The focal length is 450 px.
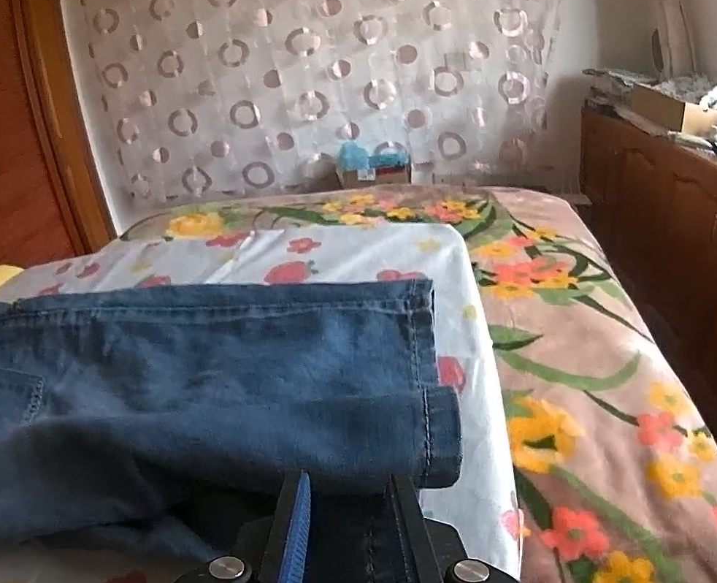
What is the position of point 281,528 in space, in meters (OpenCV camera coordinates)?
(-0.016, 0.048, 0.082)

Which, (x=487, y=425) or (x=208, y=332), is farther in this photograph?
(x=208, y=332)

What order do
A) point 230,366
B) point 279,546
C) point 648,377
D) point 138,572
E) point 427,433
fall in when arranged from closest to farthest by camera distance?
point 279,546 → point 427,433 → point 138,572 → point 230,366 → point 648,377

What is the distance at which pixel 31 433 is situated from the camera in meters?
0.175

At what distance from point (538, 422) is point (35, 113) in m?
1.560

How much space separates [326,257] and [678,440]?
53.7 cm

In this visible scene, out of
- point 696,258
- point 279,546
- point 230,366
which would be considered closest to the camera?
point 279,546

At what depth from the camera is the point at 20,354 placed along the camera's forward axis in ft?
1.040

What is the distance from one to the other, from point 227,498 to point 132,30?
239.1 centimetres

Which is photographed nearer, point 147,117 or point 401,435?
point 401,435

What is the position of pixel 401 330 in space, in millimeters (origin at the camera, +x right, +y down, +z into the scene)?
(28, 25, 285)

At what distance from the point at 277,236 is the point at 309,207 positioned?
93.5 centimetres

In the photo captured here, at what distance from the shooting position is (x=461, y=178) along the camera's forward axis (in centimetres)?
208.8

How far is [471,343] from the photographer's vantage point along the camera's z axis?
308mm

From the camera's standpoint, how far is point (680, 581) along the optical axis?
31.4 cm

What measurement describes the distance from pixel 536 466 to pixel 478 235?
74.1 cm

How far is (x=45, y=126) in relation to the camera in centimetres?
112.7

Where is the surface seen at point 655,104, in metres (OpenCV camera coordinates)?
(1.095, -0.752, 1.316)

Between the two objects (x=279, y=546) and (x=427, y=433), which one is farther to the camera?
(x=427, y=433)

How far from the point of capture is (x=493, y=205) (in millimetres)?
1326

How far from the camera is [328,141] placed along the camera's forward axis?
208.4 cm

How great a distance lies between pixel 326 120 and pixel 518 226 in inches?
47.65

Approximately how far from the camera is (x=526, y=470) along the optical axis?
0.497 m
